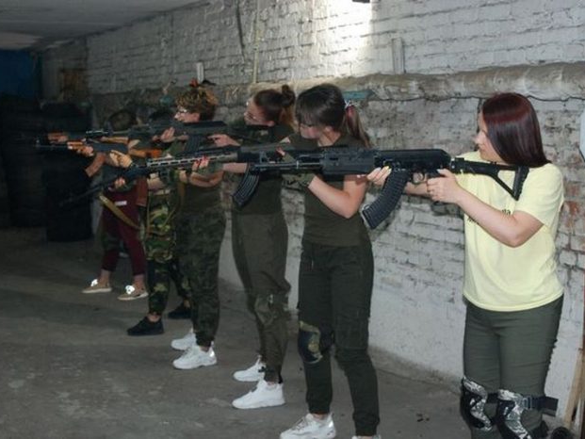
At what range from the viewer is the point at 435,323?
5.26 meters

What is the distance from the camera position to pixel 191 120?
539 cm

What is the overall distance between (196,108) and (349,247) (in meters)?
1.88

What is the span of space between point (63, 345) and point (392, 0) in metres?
3.33

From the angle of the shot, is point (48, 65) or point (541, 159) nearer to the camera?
point (541, 159)

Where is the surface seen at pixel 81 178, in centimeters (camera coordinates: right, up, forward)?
(-257, 50, 1055)

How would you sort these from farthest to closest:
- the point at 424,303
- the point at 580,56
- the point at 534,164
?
the point at 424,303 → the point at 580,56 → the point at 534,164

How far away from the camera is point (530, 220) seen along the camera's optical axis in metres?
3.05

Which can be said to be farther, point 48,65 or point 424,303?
point 48,65

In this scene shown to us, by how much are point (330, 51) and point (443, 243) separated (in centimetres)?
186

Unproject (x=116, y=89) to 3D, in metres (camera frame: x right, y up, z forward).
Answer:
(-2.21, 1.64, 10.85)

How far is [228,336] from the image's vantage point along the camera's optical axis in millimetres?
6434

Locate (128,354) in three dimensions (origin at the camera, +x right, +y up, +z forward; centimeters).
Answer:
(-113, -93, 598)

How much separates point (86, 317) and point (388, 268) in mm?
2734

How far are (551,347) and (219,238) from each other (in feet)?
8.65

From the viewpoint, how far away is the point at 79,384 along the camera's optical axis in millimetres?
5333

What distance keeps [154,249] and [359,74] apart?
1870 millimetres

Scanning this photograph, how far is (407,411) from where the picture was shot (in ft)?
15.7

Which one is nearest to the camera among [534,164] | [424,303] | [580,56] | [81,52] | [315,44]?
[534,164]

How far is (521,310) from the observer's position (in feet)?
10.3

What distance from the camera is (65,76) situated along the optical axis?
1263cm

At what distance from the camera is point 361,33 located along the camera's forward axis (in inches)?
232

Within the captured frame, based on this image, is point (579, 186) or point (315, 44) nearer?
point (579, 186)
